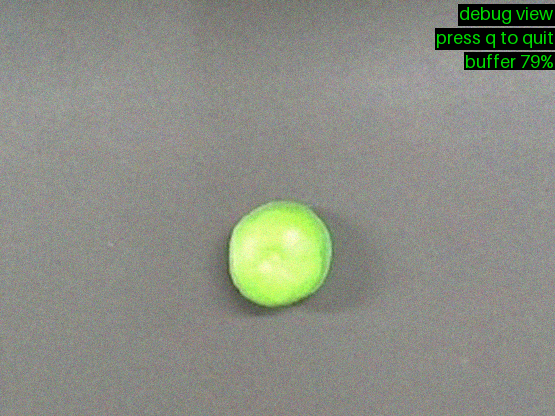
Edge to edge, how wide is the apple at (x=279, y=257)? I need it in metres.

Around 0.07 m.

